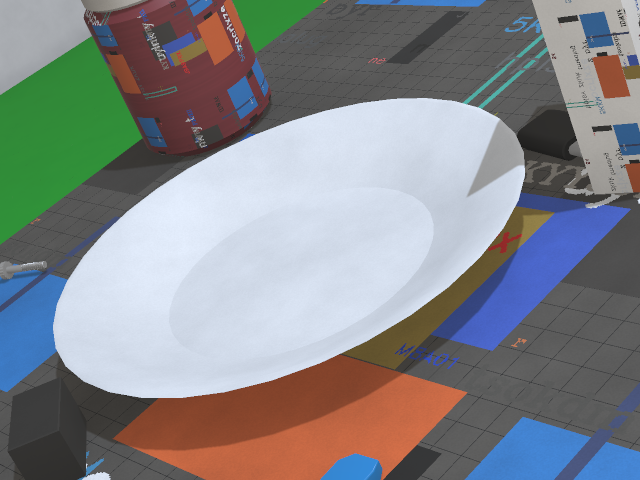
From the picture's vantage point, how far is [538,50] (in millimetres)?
755

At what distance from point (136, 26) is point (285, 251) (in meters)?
0.17

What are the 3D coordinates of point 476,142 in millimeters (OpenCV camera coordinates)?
(72, -45, 652)

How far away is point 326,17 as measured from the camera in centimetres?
91.2

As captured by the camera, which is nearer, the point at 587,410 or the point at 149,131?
the point at 587,410

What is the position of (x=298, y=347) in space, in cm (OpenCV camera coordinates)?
(-0.9, 4.5, 59.1)

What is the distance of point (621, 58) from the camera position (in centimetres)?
56.5

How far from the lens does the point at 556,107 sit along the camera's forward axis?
693 millimetres

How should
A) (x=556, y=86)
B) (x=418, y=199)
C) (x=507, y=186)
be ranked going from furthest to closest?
(x=556, y=86), (x=418, y=199), (x=507, y=186)

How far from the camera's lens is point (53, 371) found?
0.66m

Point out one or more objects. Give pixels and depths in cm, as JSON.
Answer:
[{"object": "plug", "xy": [551, 135], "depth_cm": 65.0}, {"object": "block", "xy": [48, 433], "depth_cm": 56.5}]

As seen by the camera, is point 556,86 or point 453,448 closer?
point 453,448

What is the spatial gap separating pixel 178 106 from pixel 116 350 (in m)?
0.20

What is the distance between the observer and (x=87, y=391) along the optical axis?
633 millimetres

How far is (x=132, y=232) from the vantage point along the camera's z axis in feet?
2.31

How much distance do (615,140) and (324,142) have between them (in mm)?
176

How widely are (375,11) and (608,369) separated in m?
0.43

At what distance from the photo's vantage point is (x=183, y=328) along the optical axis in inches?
25.18
